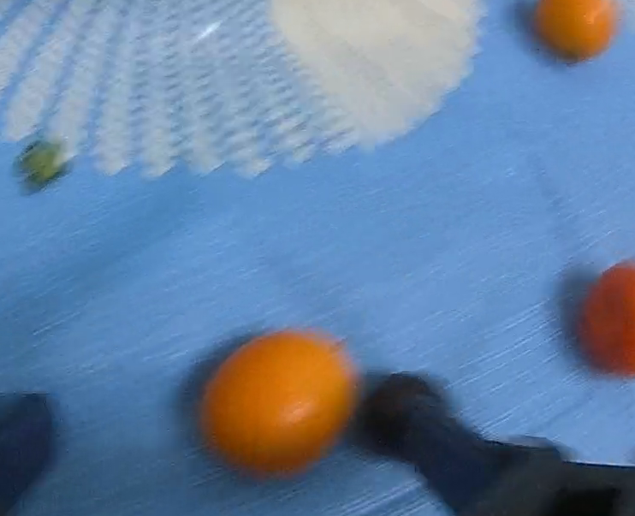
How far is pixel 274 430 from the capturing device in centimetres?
14.5

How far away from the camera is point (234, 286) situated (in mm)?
182

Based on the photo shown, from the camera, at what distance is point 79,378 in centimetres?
16.0

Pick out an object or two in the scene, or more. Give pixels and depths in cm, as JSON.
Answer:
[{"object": "orange", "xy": [277, 400], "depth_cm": 14.6}]

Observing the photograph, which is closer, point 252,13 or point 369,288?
point 369,288

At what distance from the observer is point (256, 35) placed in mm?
217

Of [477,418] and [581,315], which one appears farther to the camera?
[581,315]

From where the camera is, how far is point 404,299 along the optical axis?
0.637ft

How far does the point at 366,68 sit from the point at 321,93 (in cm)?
2.3

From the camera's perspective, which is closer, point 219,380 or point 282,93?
point 219,380

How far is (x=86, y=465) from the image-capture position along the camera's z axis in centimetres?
15.2

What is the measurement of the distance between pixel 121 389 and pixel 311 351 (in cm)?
5.3

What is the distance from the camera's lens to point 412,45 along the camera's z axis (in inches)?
9.39

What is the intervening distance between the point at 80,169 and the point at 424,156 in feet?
0.378

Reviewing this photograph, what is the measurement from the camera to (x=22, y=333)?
0.524 feet

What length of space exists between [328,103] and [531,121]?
86mm

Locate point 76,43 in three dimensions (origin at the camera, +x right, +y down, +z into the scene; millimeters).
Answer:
(-79, -72, 194)

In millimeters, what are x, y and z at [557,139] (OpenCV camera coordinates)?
(97, -46, 240)
